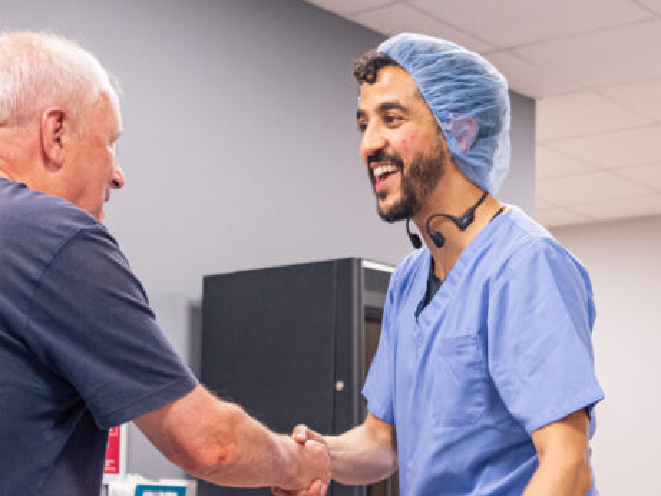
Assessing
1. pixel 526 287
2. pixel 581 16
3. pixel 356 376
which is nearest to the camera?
pixel 526 287

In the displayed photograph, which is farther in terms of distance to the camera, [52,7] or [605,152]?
[605,152]

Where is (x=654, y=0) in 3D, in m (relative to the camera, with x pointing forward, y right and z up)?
(4.30, 1.10, 0.85)

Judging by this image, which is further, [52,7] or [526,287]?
[52,7]

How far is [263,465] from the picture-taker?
63.7 inches

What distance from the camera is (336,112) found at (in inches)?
174

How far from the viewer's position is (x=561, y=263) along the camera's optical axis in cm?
165

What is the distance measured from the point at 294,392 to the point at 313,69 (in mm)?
1353

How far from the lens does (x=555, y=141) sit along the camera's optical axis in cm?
605

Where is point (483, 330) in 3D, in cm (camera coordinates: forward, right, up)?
(167, 21, -11)

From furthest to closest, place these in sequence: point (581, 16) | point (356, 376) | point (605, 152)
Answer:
point (605, 152), point (581, 16), point (356, 376)

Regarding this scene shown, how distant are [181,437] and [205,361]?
2.29 meters

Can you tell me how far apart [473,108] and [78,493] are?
0.82 m

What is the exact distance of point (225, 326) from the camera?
3.64 metres

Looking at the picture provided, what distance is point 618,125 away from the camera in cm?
581

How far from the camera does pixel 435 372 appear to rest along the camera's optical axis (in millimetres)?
1700

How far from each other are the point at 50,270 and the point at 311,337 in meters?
2.13

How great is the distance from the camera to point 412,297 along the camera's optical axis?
6.12 ft

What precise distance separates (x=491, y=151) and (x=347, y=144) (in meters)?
2.63

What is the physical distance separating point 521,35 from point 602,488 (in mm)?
3774

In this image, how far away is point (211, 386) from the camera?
3662 millimetres

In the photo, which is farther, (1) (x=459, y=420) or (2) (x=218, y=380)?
(2) (x=218, y=380)

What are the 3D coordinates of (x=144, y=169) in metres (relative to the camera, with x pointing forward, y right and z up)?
(3.62, -0.55, 0.23)
